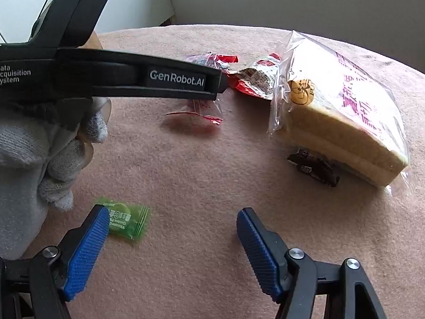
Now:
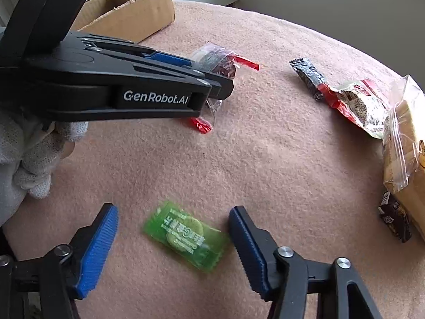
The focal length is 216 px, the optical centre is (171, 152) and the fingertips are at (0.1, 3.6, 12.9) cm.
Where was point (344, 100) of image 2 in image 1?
[245, 78]
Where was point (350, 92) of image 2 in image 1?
[248, 68]
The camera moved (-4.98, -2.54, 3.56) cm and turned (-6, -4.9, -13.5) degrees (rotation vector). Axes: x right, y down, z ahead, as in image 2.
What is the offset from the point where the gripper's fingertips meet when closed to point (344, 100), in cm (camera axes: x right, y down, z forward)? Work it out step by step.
Same point in image 1: (245, 78)
Lens distortion: too large to triangulate
Depth by eye ≈ 14.2 cm
Right of the camera ≈ 15.5 cm
Down from the camera ≈ -4.6 cm
From the fingertips = (right, down, depth) − fingertips = (15.5, -4.6, 14.2) − (0.1, 3.6, 12.9) = (15.4, -8.2, 1.3) cm
Would the fingertips close on that exact spot? no
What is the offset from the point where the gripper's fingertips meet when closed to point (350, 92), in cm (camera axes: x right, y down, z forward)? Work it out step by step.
Same point in image 1: (248, 68)
Lens distortion: too large to triangulate
Depth by eye ≈ 13.9 cm
Right of the camera ≈ 16.2 cm
Down from the camera ≈ -5.5 cm
From the fingertips = (right, down, depth) − fingertips = (16.2, -5.5, 13.9) − (0.1, 3.6, 12.9) = (16.1, -9.1, 1.0) cm
Would the fingertips close on that exact spot? no
